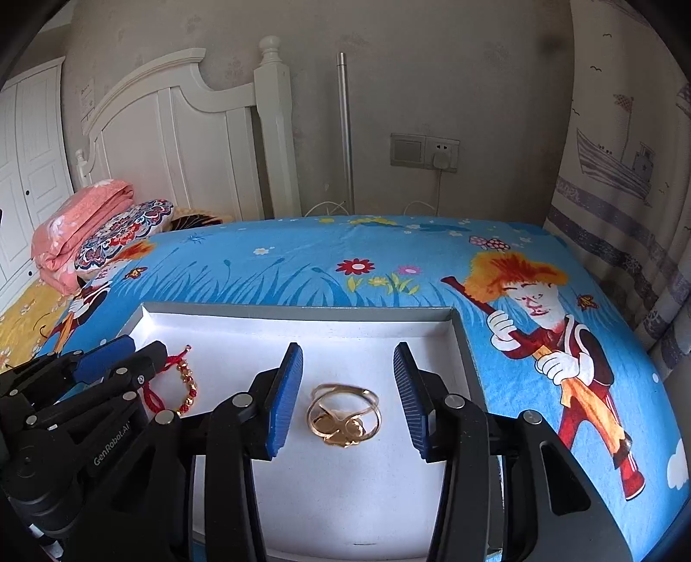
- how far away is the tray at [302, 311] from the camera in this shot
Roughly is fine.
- ~0.20m
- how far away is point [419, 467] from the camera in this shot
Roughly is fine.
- ~0.13m
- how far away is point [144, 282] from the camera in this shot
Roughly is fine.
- ~0.29m
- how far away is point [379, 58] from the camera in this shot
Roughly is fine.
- ~0.47m
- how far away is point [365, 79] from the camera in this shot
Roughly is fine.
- ~0.51m
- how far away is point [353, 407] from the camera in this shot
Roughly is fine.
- ~0.16m
